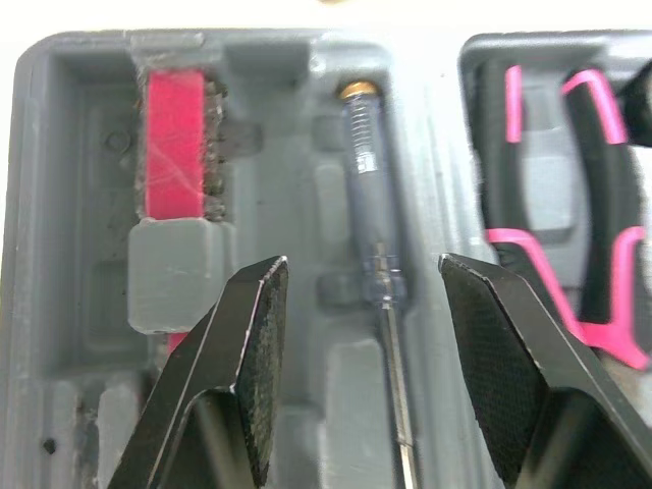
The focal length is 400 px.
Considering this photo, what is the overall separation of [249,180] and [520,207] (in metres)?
0.09

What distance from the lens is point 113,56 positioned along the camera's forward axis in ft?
0.42

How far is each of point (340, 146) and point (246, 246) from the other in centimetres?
4.6

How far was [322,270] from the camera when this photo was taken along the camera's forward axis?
0.13m

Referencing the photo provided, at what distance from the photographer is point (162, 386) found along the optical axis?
0.06 meters

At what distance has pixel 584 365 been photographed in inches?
2.28

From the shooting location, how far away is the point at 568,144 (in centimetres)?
13.1

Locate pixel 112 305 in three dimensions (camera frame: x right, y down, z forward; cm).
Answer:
(-6.4, 2.0, 12.0)

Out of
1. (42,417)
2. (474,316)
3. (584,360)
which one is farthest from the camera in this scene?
(42,417)

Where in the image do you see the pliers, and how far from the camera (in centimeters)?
(604,214), 12.5 centimeters

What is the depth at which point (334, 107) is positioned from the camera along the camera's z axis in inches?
5.35

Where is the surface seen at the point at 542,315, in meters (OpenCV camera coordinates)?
(0.036, 0.012, 0.065)

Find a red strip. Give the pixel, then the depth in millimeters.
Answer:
[174, 132], 124 millimeters

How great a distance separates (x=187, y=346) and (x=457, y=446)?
0.288ft

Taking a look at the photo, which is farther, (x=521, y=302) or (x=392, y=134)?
(x=392, y=134)

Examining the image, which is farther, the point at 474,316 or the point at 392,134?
the point at 392,134

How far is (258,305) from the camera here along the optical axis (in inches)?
2.82

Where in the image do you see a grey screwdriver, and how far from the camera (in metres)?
[368, 205], 0.126 metres

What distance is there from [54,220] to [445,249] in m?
0.12

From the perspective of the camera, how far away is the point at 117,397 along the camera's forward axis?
11.3 cm
